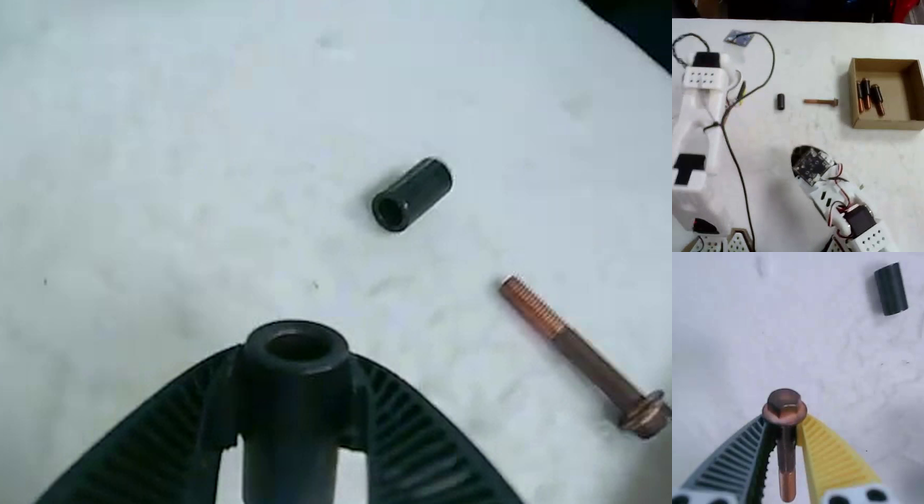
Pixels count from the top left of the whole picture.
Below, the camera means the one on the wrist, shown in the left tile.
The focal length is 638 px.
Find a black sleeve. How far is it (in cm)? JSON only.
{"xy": [296, 427], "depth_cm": 12.1}
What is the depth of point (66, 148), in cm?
22.6
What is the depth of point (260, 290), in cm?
22.1
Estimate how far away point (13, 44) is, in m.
0.244
